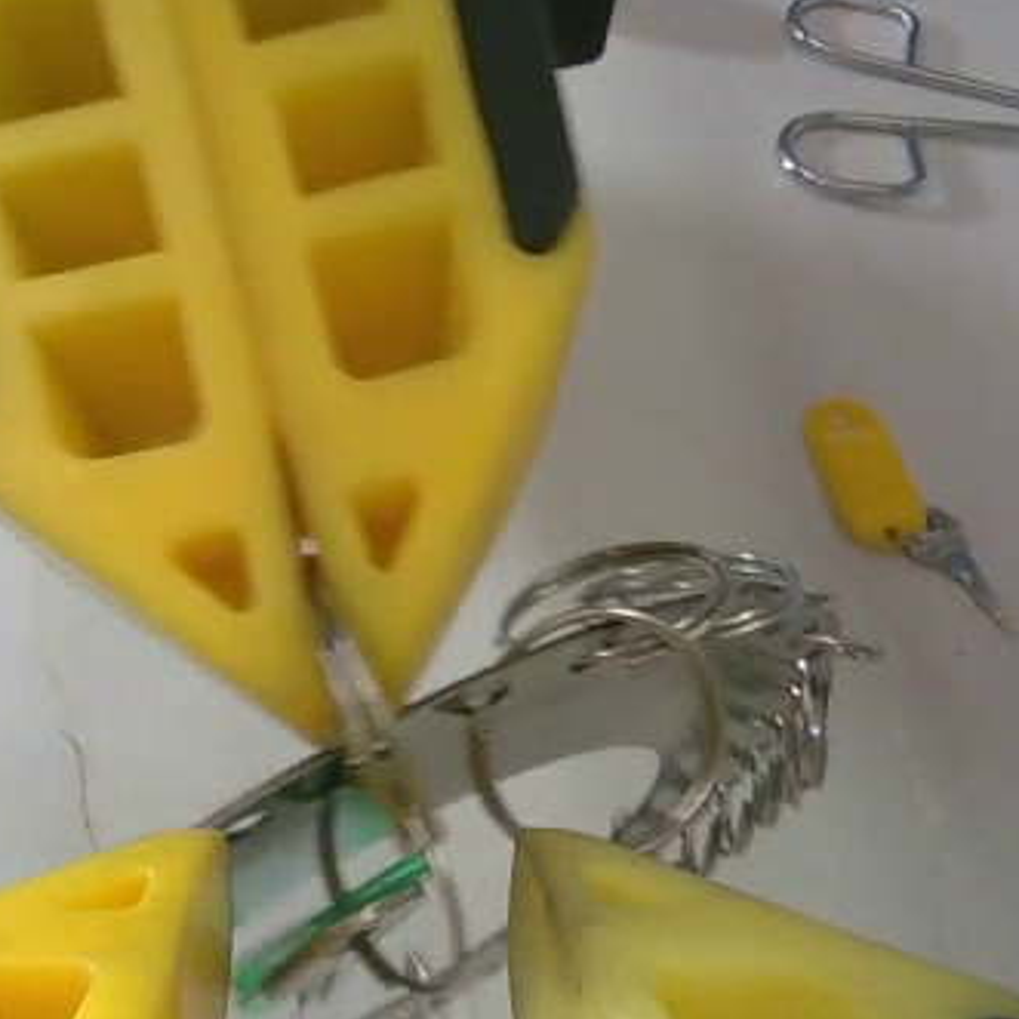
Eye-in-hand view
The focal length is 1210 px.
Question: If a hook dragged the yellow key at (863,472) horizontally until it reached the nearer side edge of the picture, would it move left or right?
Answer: right

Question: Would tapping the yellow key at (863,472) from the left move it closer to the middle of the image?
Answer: no

